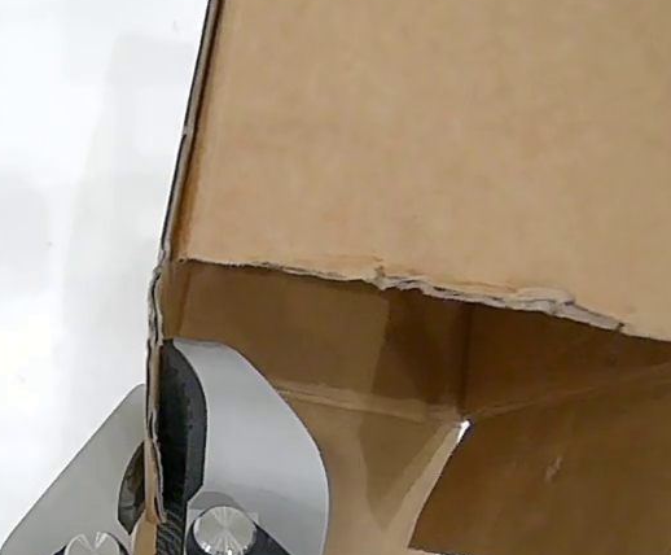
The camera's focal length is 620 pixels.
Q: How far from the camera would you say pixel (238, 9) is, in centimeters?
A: about 9.8 cm
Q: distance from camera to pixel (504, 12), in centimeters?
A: about 10.9 cm
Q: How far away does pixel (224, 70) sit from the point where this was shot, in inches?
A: about 3.7 in
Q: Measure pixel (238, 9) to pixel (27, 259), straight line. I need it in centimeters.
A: about 12.8 cm
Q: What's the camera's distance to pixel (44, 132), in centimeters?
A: about 20.1 cm
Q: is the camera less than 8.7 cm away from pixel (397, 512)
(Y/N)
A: N
